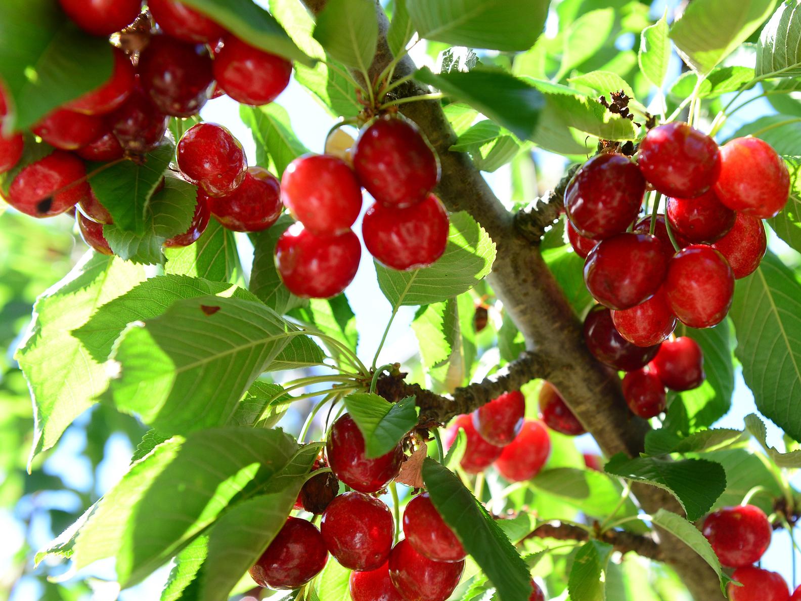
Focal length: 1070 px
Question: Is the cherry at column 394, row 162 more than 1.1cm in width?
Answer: Yes.

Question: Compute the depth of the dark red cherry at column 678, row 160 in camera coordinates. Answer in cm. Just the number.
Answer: 29.5

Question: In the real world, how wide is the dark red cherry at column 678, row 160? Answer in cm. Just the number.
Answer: 2.3

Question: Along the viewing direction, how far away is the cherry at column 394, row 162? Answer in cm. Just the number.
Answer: 26.9

